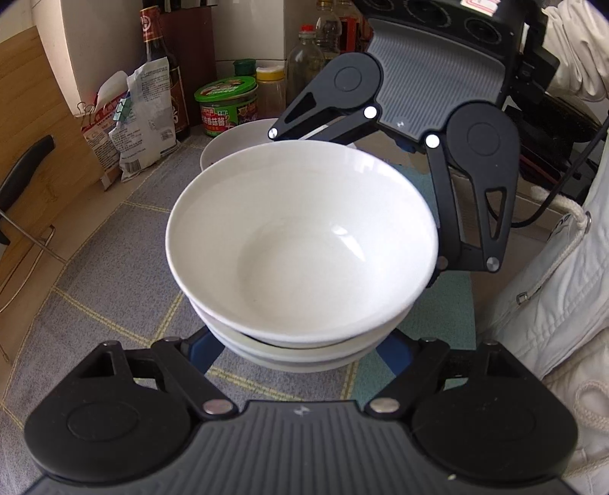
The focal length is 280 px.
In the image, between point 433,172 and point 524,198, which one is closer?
point 433,172

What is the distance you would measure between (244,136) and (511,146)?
12.57 inches

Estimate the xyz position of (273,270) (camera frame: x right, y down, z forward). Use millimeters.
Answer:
(-15, 8, 141)

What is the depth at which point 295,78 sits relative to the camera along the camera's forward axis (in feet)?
1.401

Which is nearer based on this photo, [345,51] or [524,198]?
[524,198]

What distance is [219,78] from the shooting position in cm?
47.3

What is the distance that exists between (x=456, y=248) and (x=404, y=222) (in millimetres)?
33

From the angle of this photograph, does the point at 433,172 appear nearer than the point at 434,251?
No

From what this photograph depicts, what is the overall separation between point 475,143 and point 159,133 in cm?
39.9

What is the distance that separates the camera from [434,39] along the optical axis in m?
0.103

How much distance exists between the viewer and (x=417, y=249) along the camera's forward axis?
0.360 feet

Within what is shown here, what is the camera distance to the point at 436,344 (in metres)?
0.092

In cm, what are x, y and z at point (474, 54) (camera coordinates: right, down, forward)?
(8.5, -9.9, 9.4)

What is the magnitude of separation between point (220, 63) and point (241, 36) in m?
0.077

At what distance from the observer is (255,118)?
0.424 metres

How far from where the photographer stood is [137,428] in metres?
0.046

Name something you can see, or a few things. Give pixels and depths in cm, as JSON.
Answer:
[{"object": "grey checked mat", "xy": [114, 266], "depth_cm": 25.0}]

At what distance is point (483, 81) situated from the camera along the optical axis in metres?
0.103
